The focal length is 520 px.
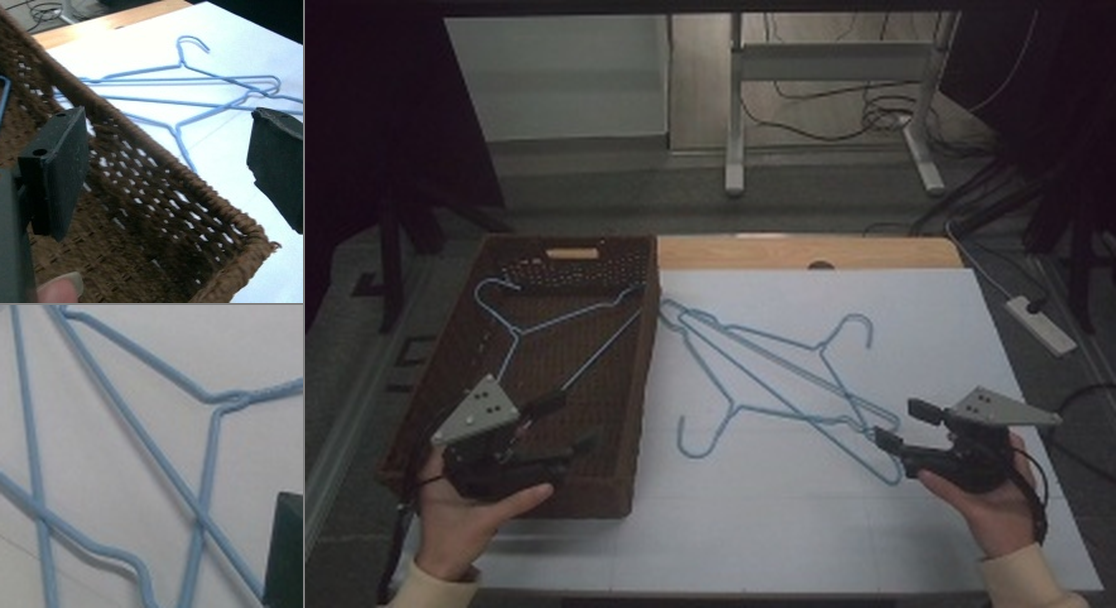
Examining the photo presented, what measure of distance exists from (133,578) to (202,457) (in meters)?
0.08

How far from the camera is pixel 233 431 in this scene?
277 mm

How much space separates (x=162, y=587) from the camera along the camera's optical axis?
0.672 feet

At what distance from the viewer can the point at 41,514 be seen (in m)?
0.23

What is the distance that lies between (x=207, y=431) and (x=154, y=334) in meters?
0.10

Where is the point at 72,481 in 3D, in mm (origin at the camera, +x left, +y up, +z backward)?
(39, -12, -250)

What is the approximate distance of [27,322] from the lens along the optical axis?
0.37 m

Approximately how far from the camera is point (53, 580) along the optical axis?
0.673 ft

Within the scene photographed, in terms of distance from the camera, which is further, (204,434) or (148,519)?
(204,434)

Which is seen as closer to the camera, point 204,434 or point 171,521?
point 171,521

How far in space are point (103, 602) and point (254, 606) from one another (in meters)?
0.06

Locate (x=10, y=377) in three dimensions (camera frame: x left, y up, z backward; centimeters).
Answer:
(8.9, 5.0, -31.9)

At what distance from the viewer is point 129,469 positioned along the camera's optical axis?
10.09 inches

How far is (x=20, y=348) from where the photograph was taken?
34.1 cm

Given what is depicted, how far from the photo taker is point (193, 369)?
1.048ft

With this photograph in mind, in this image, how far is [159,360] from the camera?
0.32 m

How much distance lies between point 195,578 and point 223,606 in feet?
0.05

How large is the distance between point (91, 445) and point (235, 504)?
3.17 inches

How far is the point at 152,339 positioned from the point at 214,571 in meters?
0.18

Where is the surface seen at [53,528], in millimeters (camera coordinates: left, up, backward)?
(45, -33, -228)
